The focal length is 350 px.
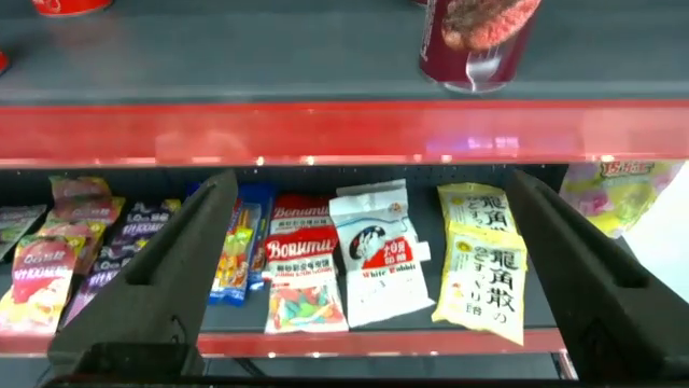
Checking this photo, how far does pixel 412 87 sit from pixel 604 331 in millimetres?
183

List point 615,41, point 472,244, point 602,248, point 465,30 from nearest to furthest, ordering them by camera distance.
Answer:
point 602,248 < point 465,30 < point 615,41 < point 472,244

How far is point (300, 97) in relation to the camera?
0.229 m

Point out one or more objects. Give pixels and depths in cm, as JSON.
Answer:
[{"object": "maroon can", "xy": [473, 39], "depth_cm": 20.6}]

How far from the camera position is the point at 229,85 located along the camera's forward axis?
0.237 meters

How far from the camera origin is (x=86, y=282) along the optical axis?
1.944 ft

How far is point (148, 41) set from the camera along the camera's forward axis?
0.293m

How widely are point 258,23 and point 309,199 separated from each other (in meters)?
0.419

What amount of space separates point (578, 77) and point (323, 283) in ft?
1.432

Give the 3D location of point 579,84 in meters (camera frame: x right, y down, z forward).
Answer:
(0.150, -0.071, 0.225)

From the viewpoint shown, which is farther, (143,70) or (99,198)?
(99,198)

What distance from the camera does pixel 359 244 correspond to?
1.927 ft

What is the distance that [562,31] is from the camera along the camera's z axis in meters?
0.277

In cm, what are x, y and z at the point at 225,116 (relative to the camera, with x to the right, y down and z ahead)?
(-7.6, -5.1, 22.7)

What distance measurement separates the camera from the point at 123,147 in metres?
0.231

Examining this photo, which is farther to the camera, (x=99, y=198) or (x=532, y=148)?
(x=99, y=198)

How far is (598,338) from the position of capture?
3.13 inches

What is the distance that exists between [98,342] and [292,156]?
0.585 ft
